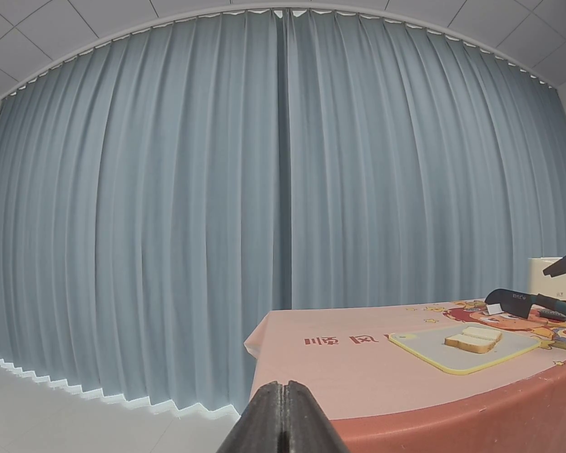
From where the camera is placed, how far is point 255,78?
4.646 feet

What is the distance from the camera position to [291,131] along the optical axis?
131.6 cm

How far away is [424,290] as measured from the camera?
3.958ft

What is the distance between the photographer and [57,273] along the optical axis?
1.21m

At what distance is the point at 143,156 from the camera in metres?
1.33

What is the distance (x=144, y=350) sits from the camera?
114.9cm

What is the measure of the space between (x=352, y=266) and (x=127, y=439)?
1.57m

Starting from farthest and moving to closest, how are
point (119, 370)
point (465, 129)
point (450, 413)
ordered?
point (465, 129)
point (119, 370)
point (450, 413)

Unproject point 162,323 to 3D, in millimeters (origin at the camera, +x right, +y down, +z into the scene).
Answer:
(-719, 557, 1210)

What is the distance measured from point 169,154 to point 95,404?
5.620 feet

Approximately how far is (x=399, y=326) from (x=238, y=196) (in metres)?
1.02

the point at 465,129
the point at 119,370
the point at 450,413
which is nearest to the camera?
the point at 450,413

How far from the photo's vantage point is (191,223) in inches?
51.16

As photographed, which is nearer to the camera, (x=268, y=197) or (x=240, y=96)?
(x=268, y=197)

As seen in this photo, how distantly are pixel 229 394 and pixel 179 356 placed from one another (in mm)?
380

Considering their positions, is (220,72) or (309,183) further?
(220,72)

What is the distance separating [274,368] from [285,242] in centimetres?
95.7

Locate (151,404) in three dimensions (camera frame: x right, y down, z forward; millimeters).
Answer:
(-843, 1096, 1089)

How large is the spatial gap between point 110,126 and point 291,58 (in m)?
1.29

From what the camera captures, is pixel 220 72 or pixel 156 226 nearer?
pixel 156 226

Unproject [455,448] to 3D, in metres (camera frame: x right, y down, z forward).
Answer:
(0.175, 0.207, 0.133)

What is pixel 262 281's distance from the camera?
120.9 cm

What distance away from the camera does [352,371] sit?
279mm
